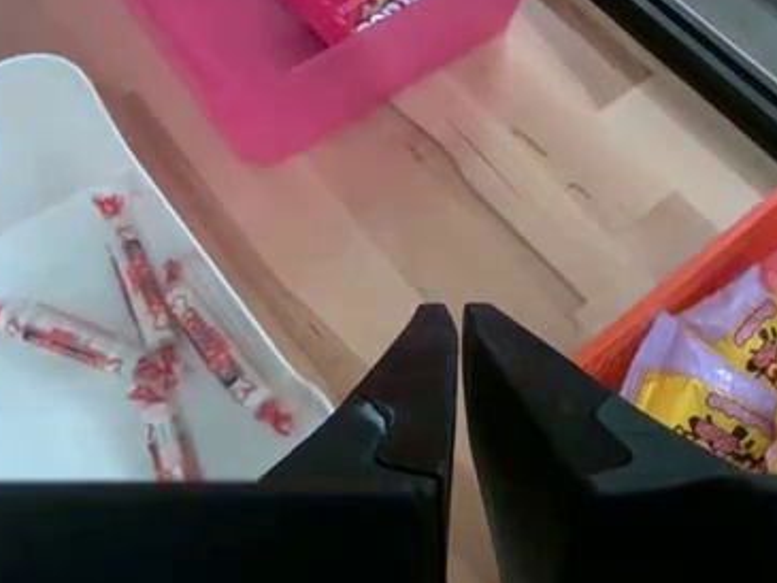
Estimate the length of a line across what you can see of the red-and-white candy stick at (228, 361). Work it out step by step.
Actual span ≈ 8.3 cm
Edges: (164, 274), (283, 435)
Span in the image = √((283 − 164)² + (435 − 274)²) = 200 px
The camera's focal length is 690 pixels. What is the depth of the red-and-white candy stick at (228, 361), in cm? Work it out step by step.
Distance = focal length × actual span ÷ span in the image = 690 × 8.3 ÷ 200 = 28.6 cm
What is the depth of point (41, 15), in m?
0.36
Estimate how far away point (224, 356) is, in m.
0.27
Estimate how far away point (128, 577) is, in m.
0.04
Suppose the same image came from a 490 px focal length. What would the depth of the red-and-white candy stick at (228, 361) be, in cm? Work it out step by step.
Distance = focal length × actual span ÷ span in the image = 490 × 8.3 ÷ 200 = 20.3 cm
